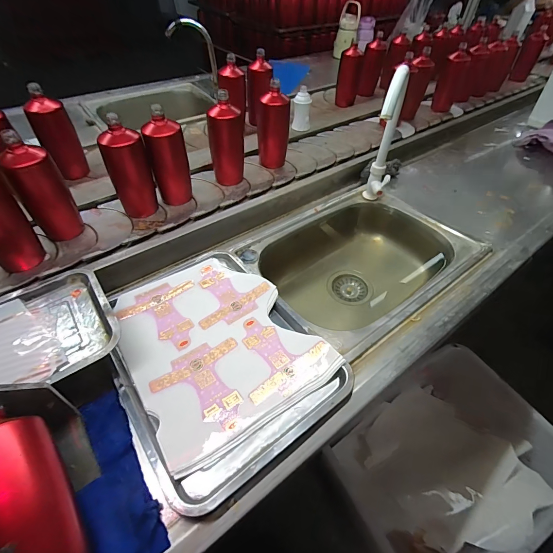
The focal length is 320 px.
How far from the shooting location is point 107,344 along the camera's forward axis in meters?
0.444

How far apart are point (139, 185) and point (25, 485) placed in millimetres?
546

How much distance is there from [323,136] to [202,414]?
36.12 inches

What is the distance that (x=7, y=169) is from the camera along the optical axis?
527 millimetres

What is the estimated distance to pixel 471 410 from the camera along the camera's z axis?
0.950m

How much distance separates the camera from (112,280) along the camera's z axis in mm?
606

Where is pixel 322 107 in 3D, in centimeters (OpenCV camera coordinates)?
(17.7, -65.3, 122.7)

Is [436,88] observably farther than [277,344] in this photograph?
Yes

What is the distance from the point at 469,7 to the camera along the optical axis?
178.2 cm

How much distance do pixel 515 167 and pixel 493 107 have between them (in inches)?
17.74

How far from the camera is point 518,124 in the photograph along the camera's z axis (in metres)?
1.214

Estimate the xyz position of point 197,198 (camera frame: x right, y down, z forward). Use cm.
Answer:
(-19.3, -19.1, 77.3)

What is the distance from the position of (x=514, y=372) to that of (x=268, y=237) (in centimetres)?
139.6

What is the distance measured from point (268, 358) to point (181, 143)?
497 mm

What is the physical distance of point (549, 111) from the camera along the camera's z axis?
1.146 metres

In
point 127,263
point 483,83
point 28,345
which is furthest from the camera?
point 483,83

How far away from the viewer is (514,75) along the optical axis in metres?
1.536

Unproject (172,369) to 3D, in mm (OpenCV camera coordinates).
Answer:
(-157, 141, 480)

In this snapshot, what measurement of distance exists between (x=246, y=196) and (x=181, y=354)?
17.03 inches

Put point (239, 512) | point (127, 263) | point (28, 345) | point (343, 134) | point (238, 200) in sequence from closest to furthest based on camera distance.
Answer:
point (239, 512)
point (28, 345)
point (127, 263)
point (238, 200)
point (343, 134)

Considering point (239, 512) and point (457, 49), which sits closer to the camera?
point (239, 512)

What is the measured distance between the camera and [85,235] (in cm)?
69.5

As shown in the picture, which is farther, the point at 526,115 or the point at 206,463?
the point at 526,115
